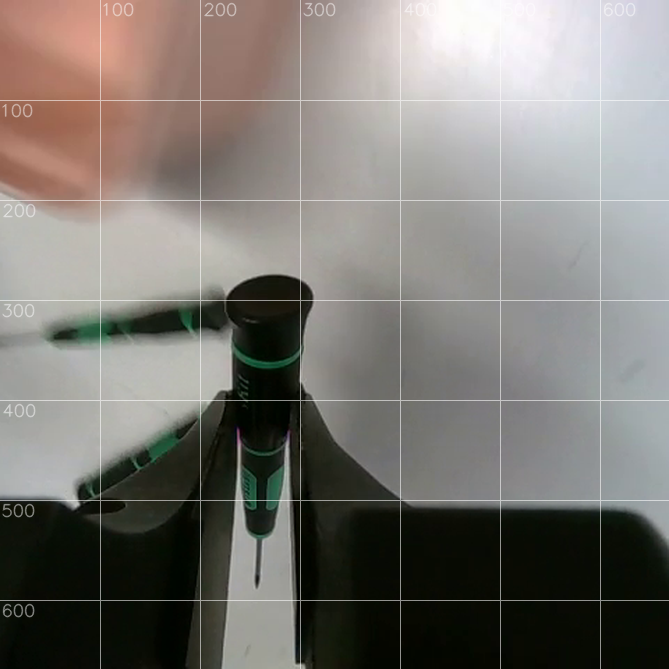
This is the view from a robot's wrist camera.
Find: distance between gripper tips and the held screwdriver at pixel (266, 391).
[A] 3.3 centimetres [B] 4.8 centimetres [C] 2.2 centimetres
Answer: C
